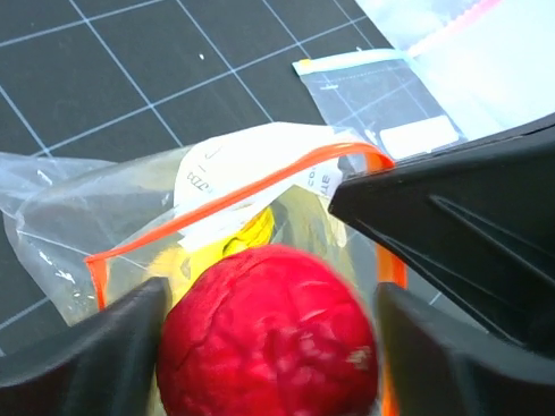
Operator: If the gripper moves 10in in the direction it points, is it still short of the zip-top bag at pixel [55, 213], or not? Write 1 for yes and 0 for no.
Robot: 0
